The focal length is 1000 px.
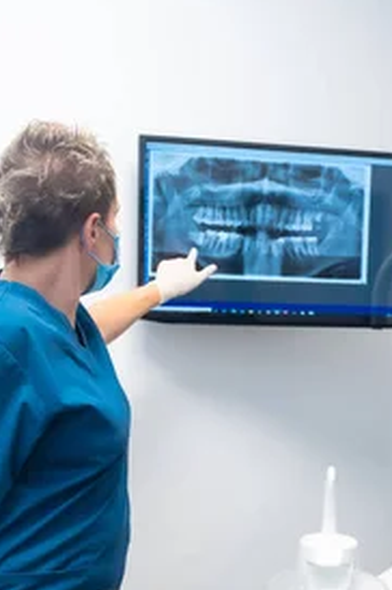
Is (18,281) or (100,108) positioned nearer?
(18,281)

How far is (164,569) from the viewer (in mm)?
2004

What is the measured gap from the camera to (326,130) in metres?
2.10

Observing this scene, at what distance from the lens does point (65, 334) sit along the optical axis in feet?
4.63

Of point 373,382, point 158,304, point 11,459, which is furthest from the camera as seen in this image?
point 373,382

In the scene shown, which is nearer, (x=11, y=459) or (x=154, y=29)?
(x=11, y=459)

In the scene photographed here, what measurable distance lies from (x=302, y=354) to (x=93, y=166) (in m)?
0.81

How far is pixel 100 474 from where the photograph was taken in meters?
1.39

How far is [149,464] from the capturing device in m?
1.98

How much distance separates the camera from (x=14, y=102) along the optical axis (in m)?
1.82

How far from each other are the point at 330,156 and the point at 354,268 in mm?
223

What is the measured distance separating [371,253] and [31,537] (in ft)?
3.15

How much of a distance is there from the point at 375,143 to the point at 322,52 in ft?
0.72

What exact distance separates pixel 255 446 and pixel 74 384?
802 mm

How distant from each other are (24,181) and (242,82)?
2.38ft

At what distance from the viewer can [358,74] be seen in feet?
6.99

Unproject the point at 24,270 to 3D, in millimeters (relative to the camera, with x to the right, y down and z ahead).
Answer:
(-242, -33, 1443)

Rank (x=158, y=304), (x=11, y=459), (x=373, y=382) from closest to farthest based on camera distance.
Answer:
(x=11, y=459), (x=158, y=304), (x=373, y=382)

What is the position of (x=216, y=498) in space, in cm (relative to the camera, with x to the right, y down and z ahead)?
(4, 42, 204)

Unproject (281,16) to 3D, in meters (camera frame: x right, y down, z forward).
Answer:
(0.17, -0.55, 2.05)

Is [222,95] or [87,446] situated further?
[222,95]

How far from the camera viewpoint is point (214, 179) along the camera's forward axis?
1886 mm

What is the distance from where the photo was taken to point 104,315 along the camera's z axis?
1.77 m
